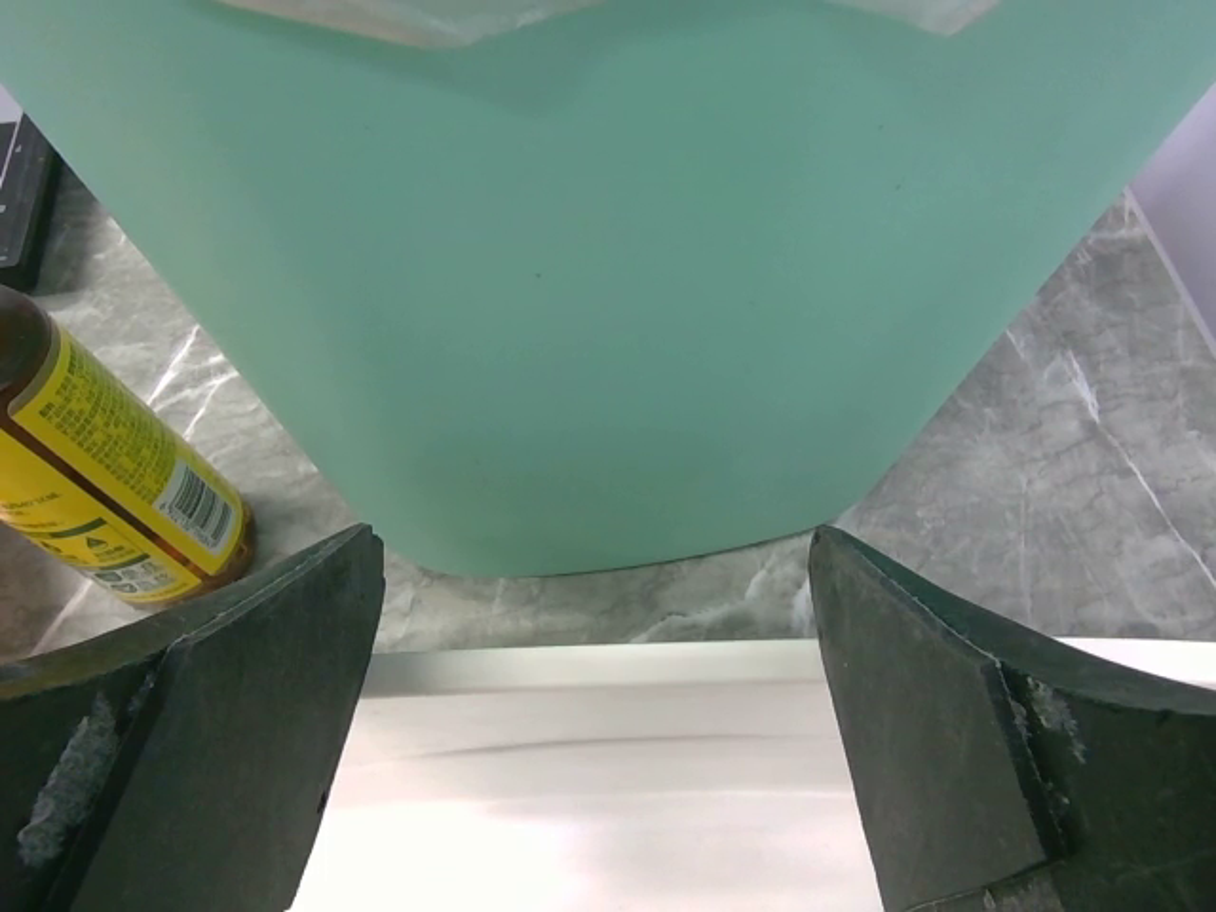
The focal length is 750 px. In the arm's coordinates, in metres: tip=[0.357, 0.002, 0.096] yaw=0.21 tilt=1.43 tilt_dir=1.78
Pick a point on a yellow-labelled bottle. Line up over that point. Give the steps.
Yellow-labelled bottle: at (103, 485)
Where the gripper would land: (607, 666)
Error right in the picture ≈ -0.116 m
Error up in the picture ≈ 0.021 m
Picture right, in the arm's axes = (cos(yaw), sin(yaw)) = (cos(0.21), sin(0.21)) = (0.978, 0.208)
Picture up, in the arm's axes = (-sin(yaw), cos(yaw)) = (-0.208, 0.978)
Move = error right × picture right + error up × picture up = -0.116 × (0.978, 0.208) + 0.021 × (-0.208, 0.978) = (-0.118, -0.004) m
Goal = tip + move = (0.357, 0.002) + (-0.118, -0.004) = (0.239, -0.002) m
Distance to move = √((-0.118)² + (-0.004)²) = 0.118 m
Lined up before the move (within 0.02 m)? 0.118 ≥ 0.02, so no
